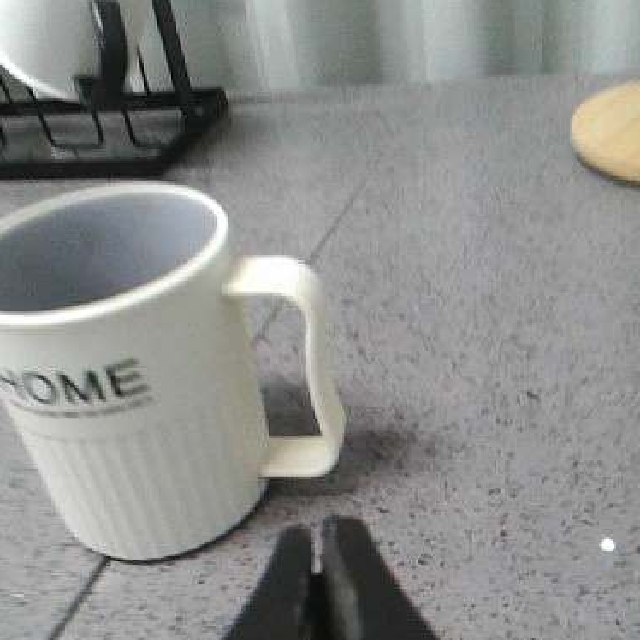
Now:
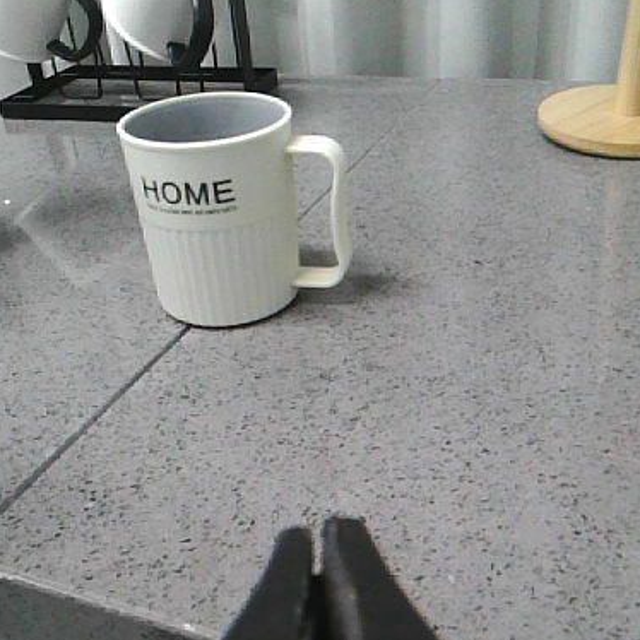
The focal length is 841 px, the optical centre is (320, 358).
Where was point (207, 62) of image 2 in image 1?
[135, 85]
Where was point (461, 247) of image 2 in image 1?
[502, 366]
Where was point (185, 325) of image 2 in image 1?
[101, 559]
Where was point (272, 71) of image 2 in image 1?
[219, 91]
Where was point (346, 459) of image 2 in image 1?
out of view
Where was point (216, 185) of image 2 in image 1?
[112, 371]
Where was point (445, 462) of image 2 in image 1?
out of view
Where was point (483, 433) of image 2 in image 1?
out of view
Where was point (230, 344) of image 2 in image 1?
[169, 596]
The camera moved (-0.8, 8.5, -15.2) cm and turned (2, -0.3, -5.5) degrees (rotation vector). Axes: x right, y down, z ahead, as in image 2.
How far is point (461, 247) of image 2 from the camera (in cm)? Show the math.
In image 1: (502, 366)
Lens distortion: small
With the camera's turn undone = (502, 366) rotated by (-2, 0.3, 5.5) degrees = (504, 413)
Shift in y = 413 − 247 = 166 px
Pixels from centre = 413 − 358 = 55 px
Depth = (focal length × move down − pixels from centre × move ahead) / shift = (841 × 8.5 − 55 × (-15.2)) / 166 = (7148.5 − (-836)) / 166 = 7984.5 / 166 = 48.1 cm
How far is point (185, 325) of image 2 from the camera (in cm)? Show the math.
In image 1: (101, 559)
Lens distortion: small
With the camera's turn undone = (101, 559) rotated by (-2, 0.3, 5.5) degrees = (84, 568)
Shift in y = 568 − 325 = 243 px
Pixels from centre = 568 − 358 = 210 px
Depth = (focal length × move down − pixels from centre × move ahead) / shift = (841 × 8.5 − 210 × (-15.2)) / 243 = (7148.5 − (-3192)) / 243 = 10340.5 / 243 = 42.6 cm
